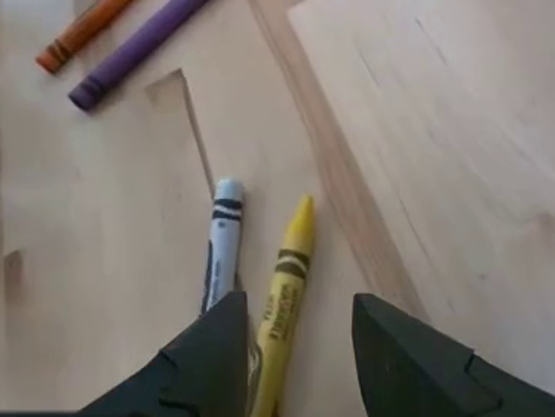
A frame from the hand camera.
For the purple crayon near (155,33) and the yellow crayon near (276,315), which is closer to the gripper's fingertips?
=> The yellow crayon.
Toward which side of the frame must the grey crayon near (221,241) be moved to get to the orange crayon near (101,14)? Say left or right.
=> Left.
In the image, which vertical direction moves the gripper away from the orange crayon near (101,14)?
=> Down.
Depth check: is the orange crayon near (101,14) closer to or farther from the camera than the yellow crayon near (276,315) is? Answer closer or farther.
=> Farther.
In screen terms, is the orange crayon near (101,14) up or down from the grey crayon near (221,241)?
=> Up.
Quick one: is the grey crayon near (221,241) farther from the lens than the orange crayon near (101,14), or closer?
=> Closer.
